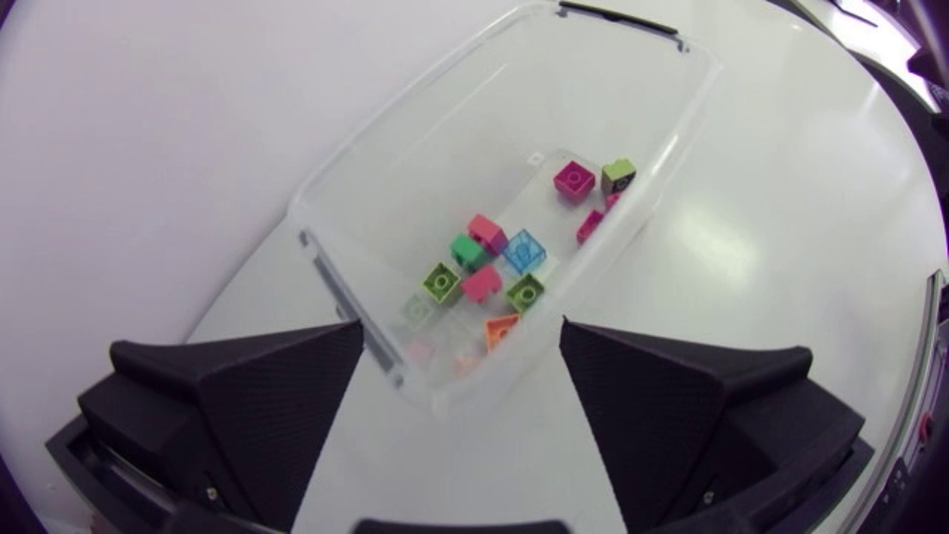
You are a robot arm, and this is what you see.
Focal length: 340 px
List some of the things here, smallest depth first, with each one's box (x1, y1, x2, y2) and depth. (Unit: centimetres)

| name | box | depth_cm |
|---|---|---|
| orange toy block | [485, 314, 520, 350] | 28.4 |
| green toy block | [506, 273, 544, 313] | 29.1 |
| pink toy block | [461, 264, 503, 304] | 29.4 |
| green toy block | [601, 159, 636, 196] | 29.9 |
| pink toy block | [577, 209, 604, 243] | 30.2 |
| translucent blue toy block | [503, 230, 546, 274] | 31.7 |
| green toy block | [451, 234, 491, 273] | 31.8 |
| pink toy block | [467, 214, 507, 257] | 32.0 |
| green toy block | [423, 263, 461, 306] | 32.9 |
| pink toy block | [553, 160, 596, 203] | 33.3 |
| clear plastic bin | [289, 3, 719, 415] | 34.5 |

